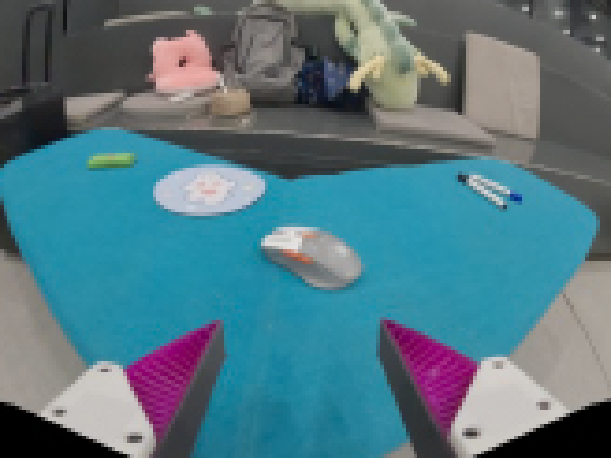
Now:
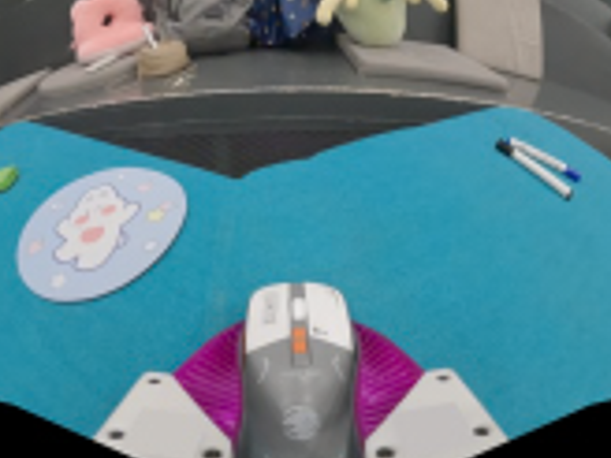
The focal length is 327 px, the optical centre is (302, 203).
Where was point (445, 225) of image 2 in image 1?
[405, 208]
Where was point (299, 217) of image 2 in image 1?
[325, 197]
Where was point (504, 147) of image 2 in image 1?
[463, 177]
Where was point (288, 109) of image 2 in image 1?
[323, 151]
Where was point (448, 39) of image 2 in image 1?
[456, 104]
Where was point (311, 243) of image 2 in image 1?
[330, 206]
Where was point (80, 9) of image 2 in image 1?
[160, 47]
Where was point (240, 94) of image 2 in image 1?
[290, 137]
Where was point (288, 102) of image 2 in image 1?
[323, 145]
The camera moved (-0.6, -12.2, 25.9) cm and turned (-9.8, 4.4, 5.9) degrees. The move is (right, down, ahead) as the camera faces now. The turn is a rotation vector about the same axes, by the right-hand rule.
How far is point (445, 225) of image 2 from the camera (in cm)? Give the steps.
Match in image 1: (405, 208)
Lens distortion: too large to triangulate
Depth by eye ≈ 29.3 cm
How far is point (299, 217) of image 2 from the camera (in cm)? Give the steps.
Match in image 1: (325, 197)
Lens distortion: small
With the camera's turn undone = (325, 197) rotated by (9.8, -4.4, -5.9) degrees = (296, 139)
Disparity in y = 139 - 217 = -78 px
Pixels from centre = 139 - 203 = -64 px
Depth = (focal length × move down - pixels from centre × move ahead) / disparity = (327 × (-12.2) - (-64) × 25.9) / (-78) = (-3989.4 - (-1657.6)) / (-78) = -2331.8 / (-78) = 29.9 cm
